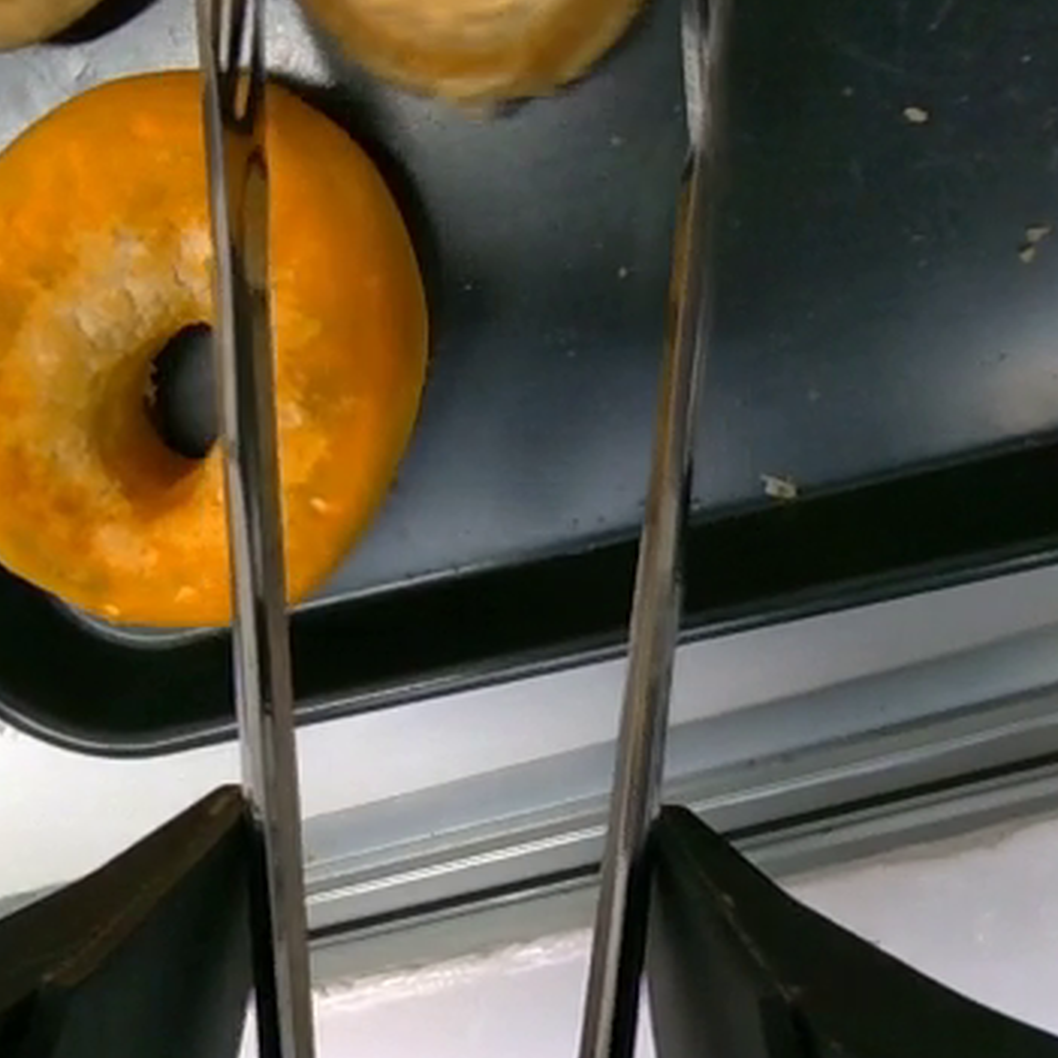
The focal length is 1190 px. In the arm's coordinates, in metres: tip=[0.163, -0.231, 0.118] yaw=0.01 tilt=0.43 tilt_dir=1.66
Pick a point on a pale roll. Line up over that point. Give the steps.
Pale roll: pixel (471, 10)
Spot straight below the gripper: (486, 545)
Offset right in the picture: about 0.000 m
Offset up in the picture: about 0.094 m
Picture right, in the arm's axes = (cos(yaw), sin(yaw)) = (cos(0.01), sin(0.01)) = (1.000, 0.010)
Picture up, in the arm's axes = (-sin(yaw), cos(yaw)) = (-0.010, 1.000)
Move = offset right * picture right + offset up * picture up = 0.000 * (1.000, 0.010) + 0.094 * (-0.010, 1.000) = (-0.001, 0.094) m
Target = tip + move = (0.163, -0.231) + (-0.001, 0.094) = (0.162, -0.137) m
Length of the move = sqrt((-0.001)^2 + 0.094^2) = 0.094 m
Lined up before the move (within 0.02 m)? 0.094 >= 0.02, so no
